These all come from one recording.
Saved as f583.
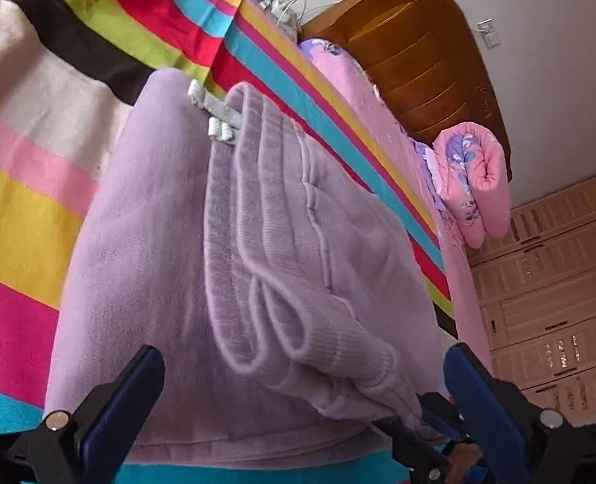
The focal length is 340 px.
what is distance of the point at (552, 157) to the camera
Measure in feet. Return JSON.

{"estimate_ft": 6.9}

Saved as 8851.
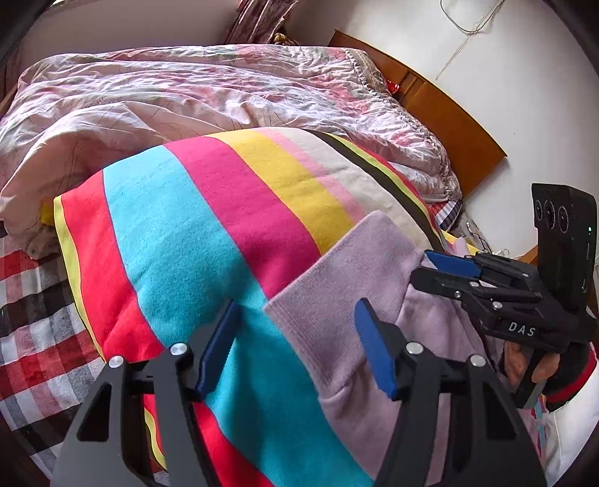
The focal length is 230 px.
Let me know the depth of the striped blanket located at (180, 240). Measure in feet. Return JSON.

{"estimate_ft": 0.4}

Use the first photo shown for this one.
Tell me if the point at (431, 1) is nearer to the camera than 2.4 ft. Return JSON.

{"estimate": false}

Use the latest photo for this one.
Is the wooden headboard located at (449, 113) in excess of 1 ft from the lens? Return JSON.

{"estimate": true}

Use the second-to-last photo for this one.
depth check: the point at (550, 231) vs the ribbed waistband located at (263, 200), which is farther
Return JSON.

{"estimate": "point at (550, 231)"}

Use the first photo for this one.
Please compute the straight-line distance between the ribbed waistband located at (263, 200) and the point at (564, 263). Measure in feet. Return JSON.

{"estimate_ft": 10.0}

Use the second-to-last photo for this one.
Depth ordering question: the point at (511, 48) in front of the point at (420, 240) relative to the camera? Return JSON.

{"estimate": false}

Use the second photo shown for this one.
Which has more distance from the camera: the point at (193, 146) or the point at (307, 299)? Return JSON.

{"estimate": "point at (193, 146)"}

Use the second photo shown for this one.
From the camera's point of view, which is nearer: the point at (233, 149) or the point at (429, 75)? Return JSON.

{"estimate": "point at (233, 149)"}

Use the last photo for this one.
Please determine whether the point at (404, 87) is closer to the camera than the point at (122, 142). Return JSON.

{"estimate": false}

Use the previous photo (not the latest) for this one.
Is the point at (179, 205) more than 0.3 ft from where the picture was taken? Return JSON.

{"estimate": true}

